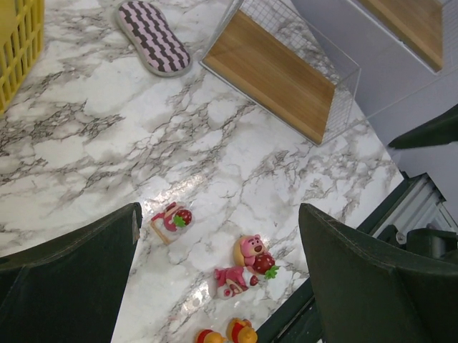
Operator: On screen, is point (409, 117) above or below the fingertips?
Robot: above
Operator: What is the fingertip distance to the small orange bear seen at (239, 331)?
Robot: 11.6 inches
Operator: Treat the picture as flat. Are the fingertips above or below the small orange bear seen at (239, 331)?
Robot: above
